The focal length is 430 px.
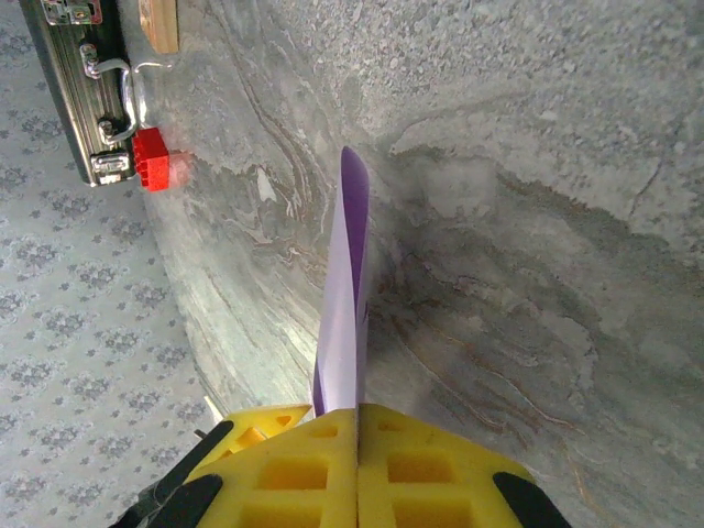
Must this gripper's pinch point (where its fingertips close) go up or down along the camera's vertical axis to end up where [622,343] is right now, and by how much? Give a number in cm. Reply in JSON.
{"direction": "up", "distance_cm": 1.9}

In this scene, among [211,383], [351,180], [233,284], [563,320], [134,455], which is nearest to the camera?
[563,320]

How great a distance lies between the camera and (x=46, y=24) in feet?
1.17

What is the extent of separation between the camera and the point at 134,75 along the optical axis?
0.41 meters

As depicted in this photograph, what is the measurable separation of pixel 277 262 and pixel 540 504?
201 millimetres

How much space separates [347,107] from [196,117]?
7.29 inches

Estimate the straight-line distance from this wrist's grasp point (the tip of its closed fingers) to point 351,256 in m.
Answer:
0.04

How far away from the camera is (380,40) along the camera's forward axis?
11.7 cm

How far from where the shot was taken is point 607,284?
8.5 cm

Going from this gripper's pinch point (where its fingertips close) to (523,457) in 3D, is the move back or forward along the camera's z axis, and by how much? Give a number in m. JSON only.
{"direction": "forward", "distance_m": 0.029}

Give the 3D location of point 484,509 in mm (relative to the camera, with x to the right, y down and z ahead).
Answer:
(17, 32, 56)

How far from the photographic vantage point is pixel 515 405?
0.388 feet

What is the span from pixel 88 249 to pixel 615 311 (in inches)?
29.22

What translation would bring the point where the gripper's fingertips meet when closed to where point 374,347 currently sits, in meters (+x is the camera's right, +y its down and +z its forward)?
(0.008, -0.002, 0.083)

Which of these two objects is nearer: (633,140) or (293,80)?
(633,140)

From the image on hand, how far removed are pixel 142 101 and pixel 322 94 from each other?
35.4 centimetres

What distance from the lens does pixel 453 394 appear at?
0.463 ft

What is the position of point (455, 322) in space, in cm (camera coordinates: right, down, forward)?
(3.1, 1.7, 12.8)

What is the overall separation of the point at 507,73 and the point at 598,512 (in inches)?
4.19

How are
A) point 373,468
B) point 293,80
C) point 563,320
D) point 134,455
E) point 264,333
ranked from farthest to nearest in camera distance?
point 134,455 → point 264,333 → point 293,80 → point 563,320 → point 373,468

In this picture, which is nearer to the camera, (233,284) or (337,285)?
(337,285)

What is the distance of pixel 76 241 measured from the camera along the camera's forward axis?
0.65m

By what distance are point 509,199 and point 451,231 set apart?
0.02 metres

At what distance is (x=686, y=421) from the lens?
0.08 m

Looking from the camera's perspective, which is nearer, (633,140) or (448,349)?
(633,140)

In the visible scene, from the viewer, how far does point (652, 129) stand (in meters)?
0.07

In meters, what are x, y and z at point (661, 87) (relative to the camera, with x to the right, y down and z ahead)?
(0.049, -0.028, 0.068)
